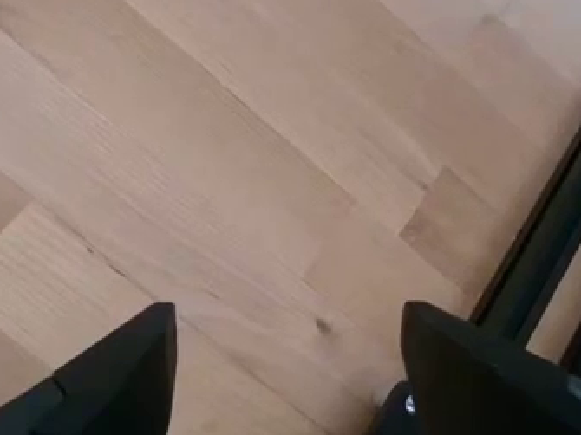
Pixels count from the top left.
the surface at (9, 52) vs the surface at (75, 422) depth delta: 6.8 inches
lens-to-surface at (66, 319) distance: 8.6 inches
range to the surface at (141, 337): 3.3 inches
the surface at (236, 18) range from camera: 10.6 inches
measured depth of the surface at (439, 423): 3.7 inches
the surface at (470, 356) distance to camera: 3.3 inches
